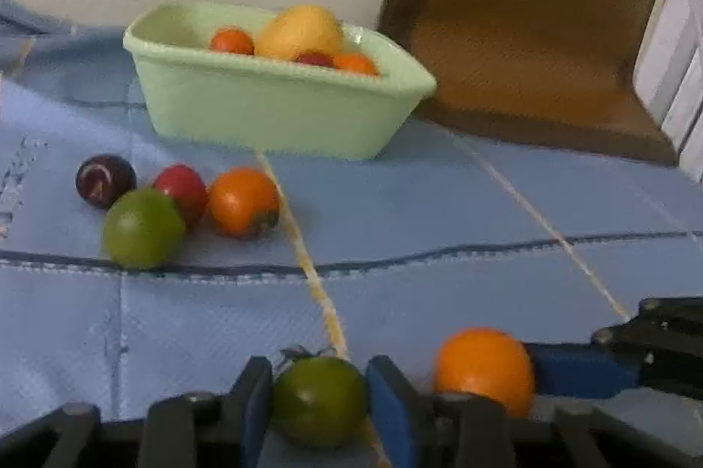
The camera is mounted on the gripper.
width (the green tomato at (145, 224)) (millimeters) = 31
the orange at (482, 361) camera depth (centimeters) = 15.5
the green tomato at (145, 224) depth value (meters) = 0.188
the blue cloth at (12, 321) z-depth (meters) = 0.162
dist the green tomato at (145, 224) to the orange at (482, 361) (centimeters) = 12.2
